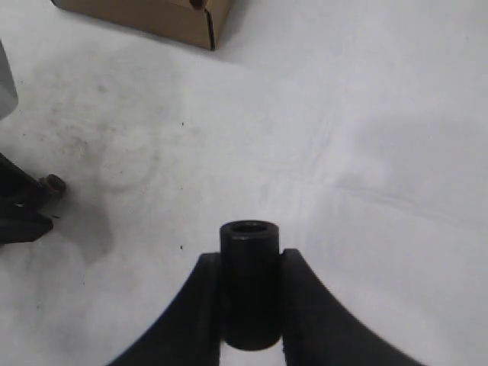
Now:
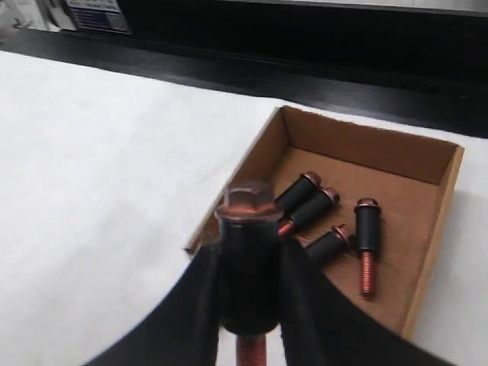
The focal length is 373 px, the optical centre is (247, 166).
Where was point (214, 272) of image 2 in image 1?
on the gripper
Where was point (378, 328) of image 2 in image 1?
on the gripper
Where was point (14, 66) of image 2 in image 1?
out of view
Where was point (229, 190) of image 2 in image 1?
moved
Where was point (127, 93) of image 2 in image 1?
out of view
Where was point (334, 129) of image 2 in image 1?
out of view
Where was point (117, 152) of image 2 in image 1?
out of view
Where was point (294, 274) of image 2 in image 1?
on the gripper
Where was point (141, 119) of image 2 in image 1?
out of view
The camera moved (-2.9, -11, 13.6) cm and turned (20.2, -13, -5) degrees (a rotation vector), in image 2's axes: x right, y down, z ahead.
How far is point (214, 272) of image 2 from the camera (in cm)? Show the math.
Same point in image 1: it moves with the camera, so can't triangulate
Estimated depth ≈ 10.2 cm
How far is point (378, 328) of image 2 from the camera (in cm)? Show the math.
Same point in image 1: it moves with the camera, so can't triangulate
Estimated depth ≈ 7.7 cm
